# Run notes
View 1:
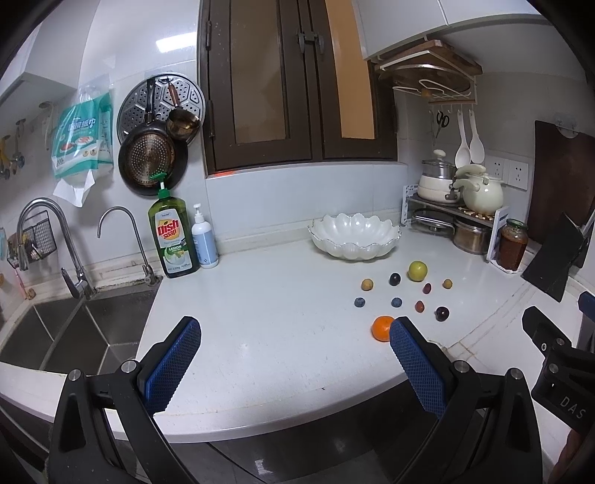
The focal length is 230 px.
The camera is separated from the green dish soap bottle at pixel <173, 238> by 56 cm.
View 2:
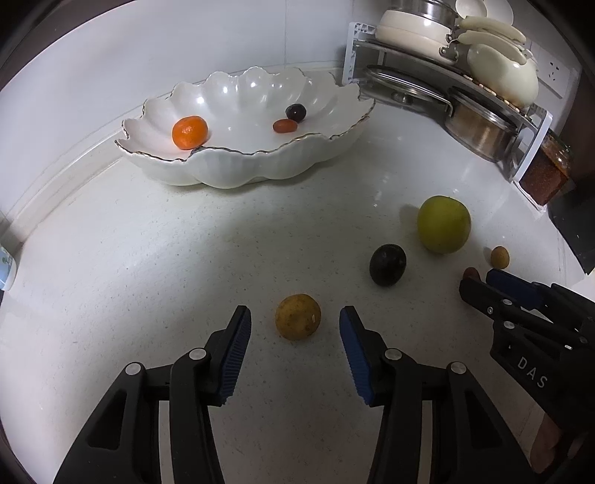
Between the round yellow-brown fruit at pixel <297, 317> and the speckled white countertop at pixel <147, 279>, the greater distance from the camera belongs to the speckled white countertop.
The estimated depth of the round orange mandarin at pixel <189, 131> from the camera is 22 cm.
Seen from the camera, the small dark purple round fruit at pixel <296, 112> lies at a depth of 26 cm.
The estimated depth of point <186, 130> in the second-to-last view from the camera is 50 cm.
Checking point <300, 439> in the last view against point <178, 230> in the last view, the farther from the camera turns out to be point <178, 230> in the last view.
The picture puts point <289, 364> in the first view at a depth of 33 cm.
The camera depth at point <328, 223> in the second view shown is 19 cm.
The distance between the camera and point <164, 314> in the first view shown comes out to 45 cm.
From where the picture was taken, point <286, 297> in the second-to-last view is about 50 cm away.
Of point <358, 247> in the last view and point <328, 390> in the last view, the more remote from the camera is point <358, 247> in the last view.
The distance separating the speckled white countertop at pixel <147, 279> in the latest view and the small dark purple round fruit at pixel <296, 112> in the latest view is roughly 26 cm.
